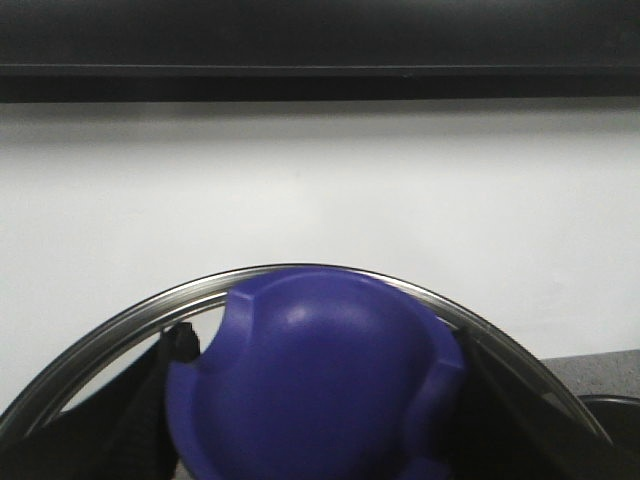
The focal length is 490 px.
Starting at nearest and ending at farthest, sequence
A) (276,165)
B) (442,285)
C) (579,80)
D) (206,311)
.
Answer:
(206,311), (579,80), (276,165), (442,285)

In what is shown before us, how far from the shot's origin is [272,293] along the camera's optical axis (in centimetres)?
11.2

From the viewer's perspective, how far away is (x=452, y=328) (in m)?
0.18

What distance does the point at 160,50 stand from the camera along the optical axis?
28.7 centimetres

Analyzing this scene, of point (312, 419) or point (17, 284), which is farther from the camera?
point (17, 284)

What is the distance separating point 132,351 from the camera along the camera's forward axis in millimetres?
176

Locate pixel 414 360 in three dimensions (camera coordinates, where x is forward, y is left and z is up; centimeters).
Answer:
(10.5, -2.0, -3.0)

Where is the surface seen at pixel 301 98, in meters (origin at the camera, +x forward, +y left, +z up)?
(0.306, 0.012, 0.076)

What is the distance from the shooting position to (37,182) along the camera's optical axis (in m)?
0.37

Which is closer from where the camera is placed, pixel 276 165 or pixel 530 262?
pixel 276 165

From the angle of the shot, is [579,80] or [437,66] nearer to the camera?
[437,66]

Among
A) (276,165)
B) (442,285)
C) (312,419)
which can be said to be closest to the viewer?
(312,419)

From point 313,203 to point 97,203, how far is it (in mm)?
169

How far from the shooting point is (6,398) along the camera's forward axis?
454 millimetres

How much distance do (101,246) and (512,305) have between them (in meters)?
0.39

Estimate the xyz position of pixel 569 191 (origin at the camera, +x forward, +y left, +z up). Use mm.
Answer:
(455, -228, 26)

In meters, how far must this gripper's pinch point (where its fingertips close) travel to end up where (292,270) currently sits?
0.02

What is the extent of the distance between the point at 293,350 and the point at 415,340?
27mm

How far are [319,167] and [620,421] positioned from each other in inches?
10.63

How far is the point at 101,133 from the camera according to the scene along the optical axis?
359mm

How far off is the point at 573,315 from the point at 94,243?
1.558ft

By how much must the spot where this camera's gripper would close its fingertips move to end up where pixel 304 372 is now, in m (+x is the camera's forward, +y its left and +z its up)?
(-0.010, 0.003, 0.000)

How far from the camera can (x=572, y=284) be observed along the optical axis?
0.51m

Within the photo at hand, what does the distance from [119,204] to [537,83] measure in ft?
1.04

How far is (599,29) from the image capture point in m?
0.35

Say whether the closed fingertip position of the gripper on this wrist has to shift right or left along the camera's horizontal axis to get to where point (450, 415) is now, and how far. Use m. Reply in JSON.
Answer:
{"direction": "right", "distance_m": 0.027}

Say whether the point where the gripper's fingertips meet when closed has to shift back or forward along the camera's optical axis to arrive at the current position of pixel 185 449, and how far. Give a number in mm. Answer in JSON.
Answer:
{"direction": "back", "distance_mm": 32}
